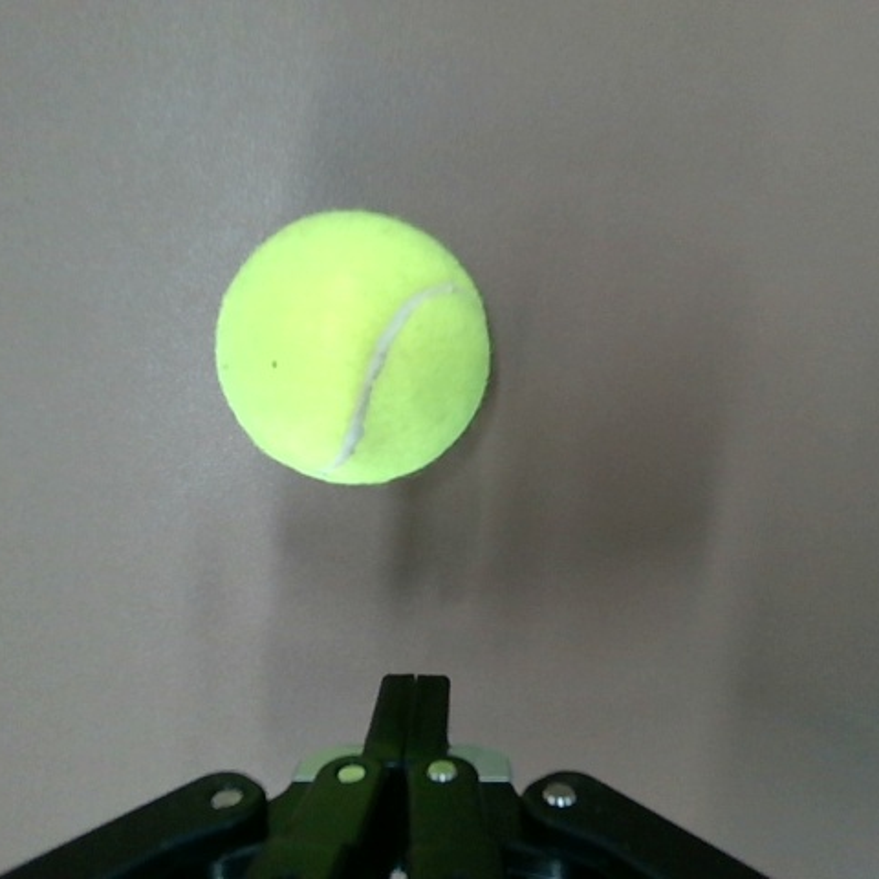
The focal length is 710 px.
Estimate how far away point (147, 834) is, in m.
0.10
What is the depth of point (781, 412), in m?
0.22
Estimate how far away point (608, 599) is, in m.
0.22
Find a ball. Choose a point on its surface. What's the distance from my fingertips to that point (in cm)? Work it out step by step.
Where the fingertips would meet: at (413, 715), depth ≈ 16.4 cm
Ball: at (356, 343), depth ≈ 15.6 cm
Forward = object depth − fingertip depth = 15.6 − 16.4 = -0.8 cm
Right of the fingertips ≈ -1.2 cm
Down from the fingertips ≈ -8.5 cm
Straight-line distance = √(forward² + right² + down²) = √((-0.8)² + (-1.2)² + (-8.5)²) = 8.6 cm
